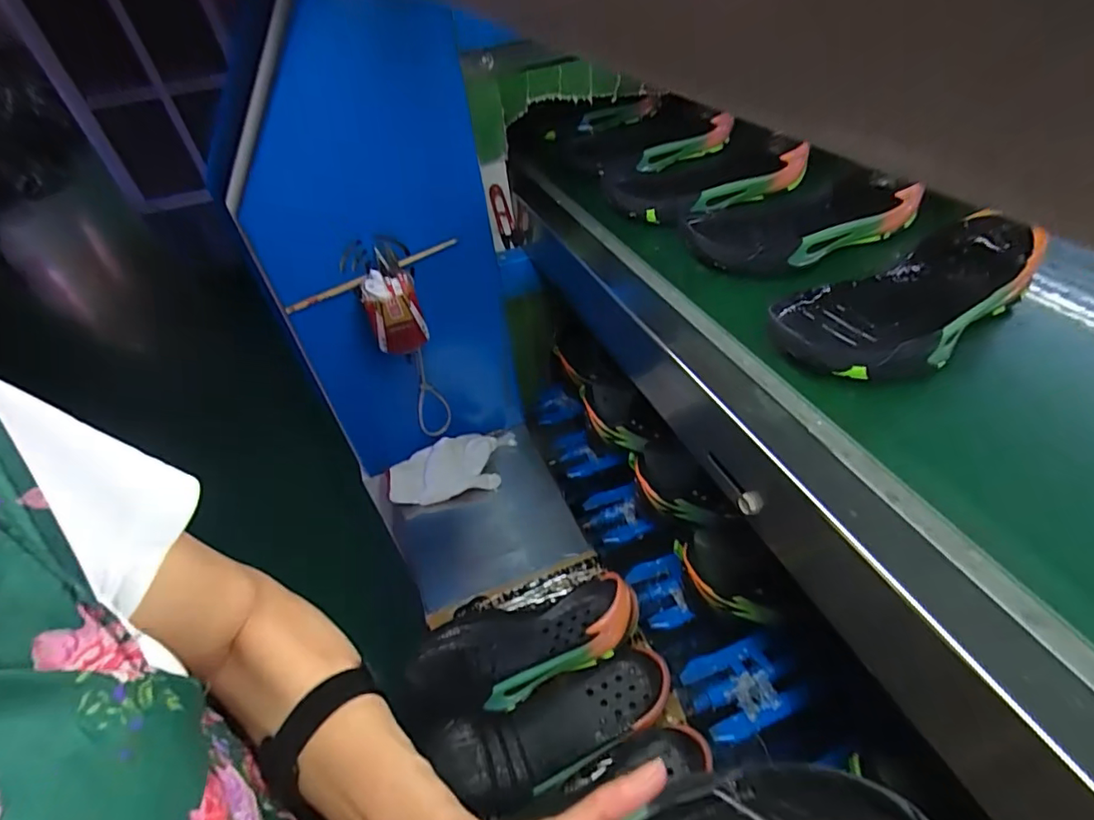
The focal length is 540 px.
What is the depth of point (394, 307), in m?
0.656
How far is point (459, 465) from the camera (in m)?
0.829
